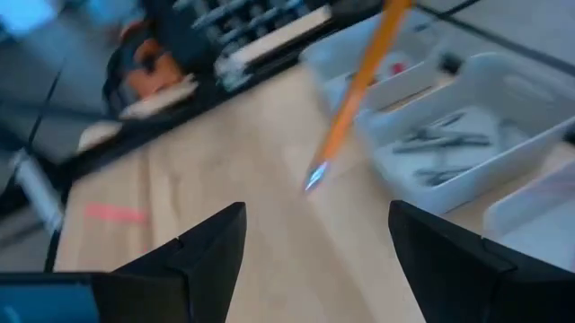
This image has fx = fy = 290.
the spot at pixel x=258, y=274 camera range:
359 mm.
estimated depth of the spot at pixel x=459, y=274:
69 mm.
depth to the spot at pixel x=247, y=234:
398 mm.
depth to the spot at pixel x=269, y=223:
398 mm.
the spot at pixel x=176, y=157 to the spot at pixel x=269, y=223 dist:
261 mm.
